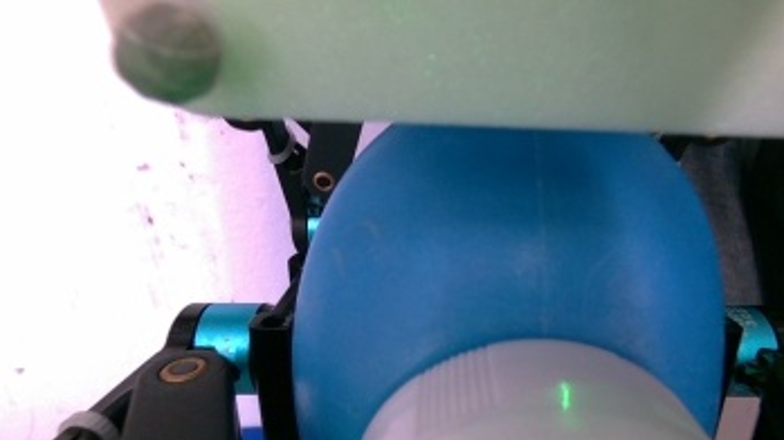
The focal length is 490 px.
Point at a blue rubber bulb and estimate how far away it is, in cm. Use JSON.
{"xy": [504, 234], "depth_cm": 7.3}
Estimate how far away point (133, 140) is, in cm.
27.8
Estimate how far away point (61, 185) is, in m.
0.285
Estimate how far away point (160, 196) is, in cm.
28.8
